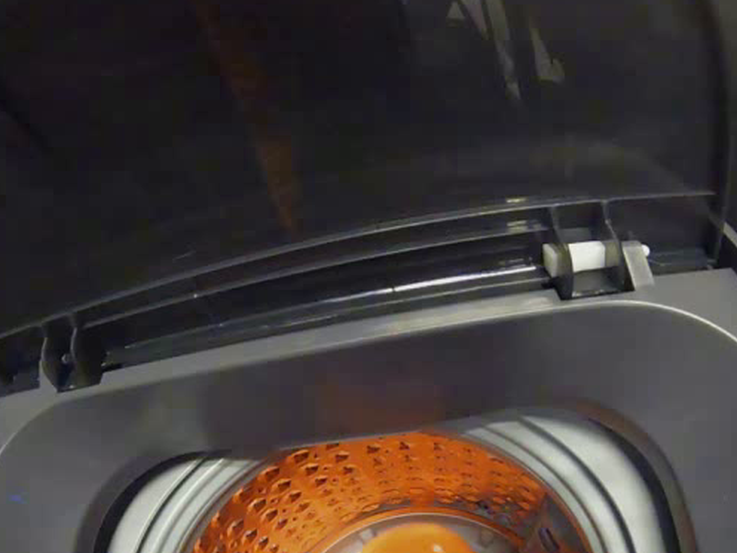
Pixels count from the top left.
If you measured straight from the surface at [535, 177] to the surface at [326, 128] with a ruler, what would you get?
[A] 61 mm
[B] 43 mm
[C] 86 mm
[C] 86 mm
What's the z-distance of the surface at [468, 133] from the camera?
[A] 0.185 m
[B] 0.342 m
[A] 0.185 m
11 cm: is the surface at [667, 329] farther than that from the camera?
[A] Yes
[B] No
[A] Yes
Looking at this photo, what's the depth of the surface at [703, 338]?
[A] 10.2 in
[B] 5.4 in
[B] 5.4 in
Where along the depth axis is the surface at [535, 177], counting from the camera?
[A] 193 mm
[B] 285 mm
[A] 193 mm
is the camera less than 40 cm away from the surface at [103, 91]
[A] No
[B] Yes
[B] Yes
